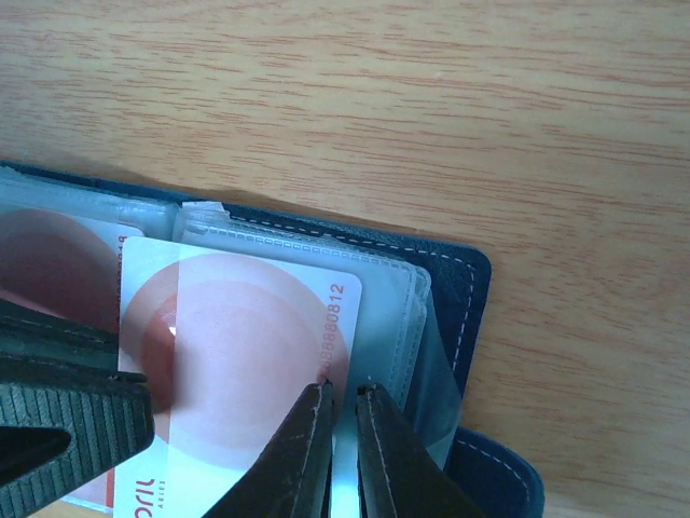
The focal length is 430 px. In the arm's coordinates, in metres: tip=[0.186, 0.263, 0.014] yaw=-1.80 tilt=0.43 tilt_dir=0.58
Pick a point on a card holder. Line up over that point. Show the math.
Card holder: at (494, 477)
Where the gripper would land: (344, 406)
Gap right in the picture ~ 0.033 m
Gap up in the picture ~ -0.013 m
Picture right, in the arm's axes = (cos(yaw), sin(yaw)) = (cos(-1.80), sin(-1.80)) = (-0.227, -0.974)
Picture up, in the arm's axes = (-sin(yaw), cos(yaw)) = (0.974, -0.227)
Move = gap right * picture right + gap up * picture up = 0.033 * (-0.227, -0.974) + (-0.013) * (0.974, -0.227) = (-0.020, -0.029) m
Goal = tip + move = (0.186, 0.263) + (-0.020, -0.029) = (0.166, 0.234) m
Distance to move = sqrt((-0.020)**2 + (-0.029)**2) = 0.035 m
Lined up before the move (within 0.02 m)? 0.035 >= 0.02, so no
